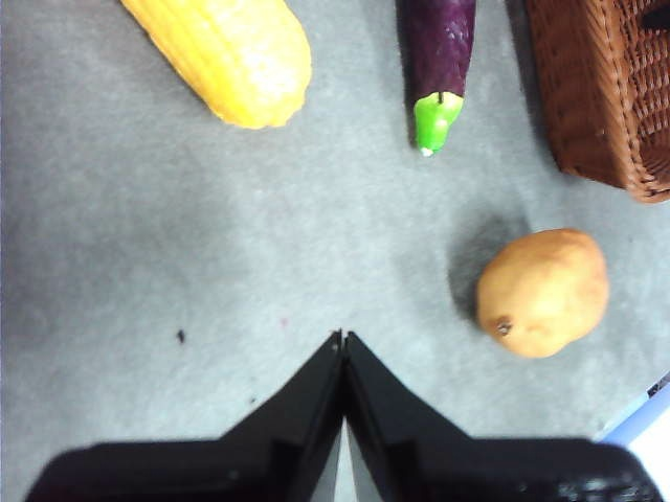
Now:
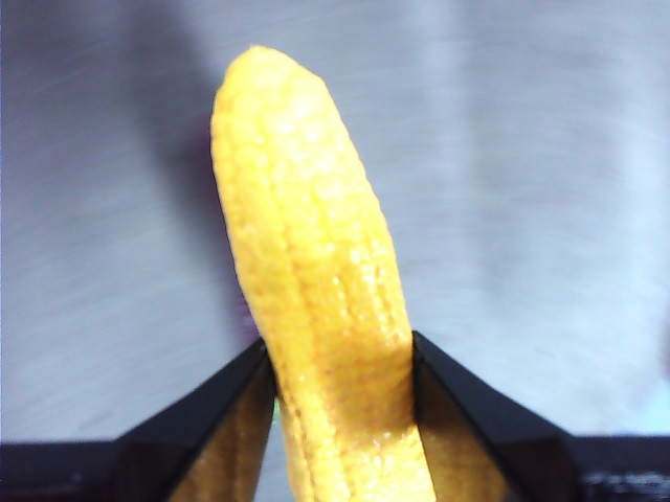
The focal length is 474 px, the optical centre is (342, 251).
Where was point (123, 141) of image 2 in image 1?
out of view
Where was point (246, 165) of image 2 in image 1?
out of view
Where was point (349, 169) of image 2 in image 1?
out of view
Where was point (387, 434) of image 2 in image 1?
out of view
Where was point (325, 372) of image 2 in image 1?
out of view
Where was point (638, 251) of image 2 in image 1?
out of view
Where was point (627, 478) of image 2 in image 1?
on the gripper
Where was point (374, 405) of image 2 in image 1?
out of view
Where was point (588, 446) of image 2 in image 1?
on the gripper
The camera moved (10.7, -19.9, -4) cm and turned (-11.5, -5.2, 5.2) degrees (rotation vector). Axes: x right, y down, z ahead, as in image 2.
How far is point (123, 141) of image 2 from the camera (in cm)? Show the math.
Match in image 1: out of view, so can't triangulate
Depth by eye ~ 24.3 cm
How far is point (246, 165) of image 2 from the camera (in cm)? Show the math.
Match in image 1: out of view, so can't triangulate
Depth by eye ~ 15.8 cm
